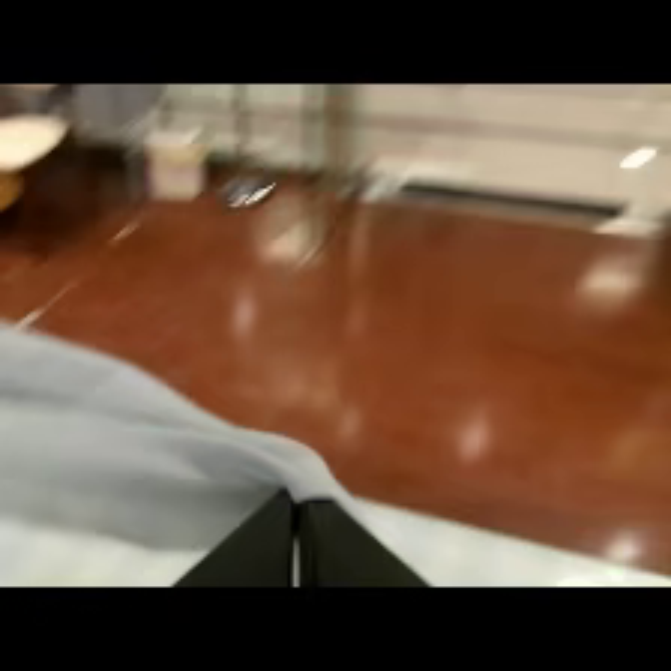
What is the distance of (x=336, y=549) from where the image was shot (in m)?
0.149

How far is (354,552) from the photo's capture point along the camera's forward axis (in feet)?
0.485
